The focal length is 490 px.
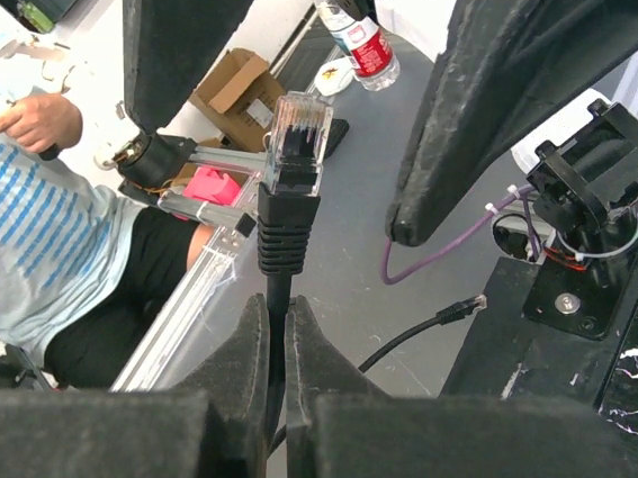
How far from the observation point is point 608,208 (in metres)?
0.363

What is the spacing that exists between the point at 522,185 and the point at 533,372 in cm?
20.8

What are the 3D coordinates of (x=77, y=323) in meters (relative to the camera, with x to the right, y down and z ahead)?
(-0.494, 0.172, 0.961)

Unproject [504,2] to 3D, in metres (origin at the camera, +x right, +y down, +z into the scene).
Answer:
(0.030, -0.039, 0.082)

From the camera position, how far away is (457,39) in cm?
8.7

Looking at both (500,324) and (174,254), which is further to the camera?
(174,254)

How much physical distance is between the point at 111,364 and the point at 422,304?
2.036 ft

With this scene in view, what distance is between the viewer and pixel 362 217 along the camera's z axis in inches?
25.55

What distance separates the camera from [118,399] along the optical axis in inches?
1.28

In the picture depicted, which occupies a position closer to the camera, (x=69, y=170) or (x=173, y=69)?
(x=173, y=69)

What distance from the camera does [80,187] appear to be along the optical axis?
1.014m

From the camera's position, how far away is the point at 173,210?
894 millimetres

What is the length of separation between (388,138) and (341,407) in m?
0.692

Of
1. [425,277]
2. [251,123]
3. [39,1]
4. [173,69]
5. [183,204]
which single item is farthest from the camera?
[251,123]

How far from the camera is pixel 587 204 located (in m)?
0.358

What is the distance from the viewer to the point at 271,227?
112 millimetres

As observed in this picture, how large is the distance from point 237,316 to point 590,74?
1.988ft

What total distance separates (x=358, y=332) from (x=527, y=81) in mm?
479

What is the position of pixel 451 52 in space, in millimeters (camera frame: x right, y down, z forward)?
(23, -33, 88)

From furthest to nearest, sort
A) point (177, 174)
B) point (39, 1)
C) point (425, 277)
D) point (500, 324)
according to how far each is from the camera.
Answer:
point (39, 1) > point (177, 174) > point (425, 277) > point (500, 324)

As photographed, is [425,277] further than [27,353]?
No

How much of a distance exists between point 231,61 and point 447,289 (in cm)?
178.8

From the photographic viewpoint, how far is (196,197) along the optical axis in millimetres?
864
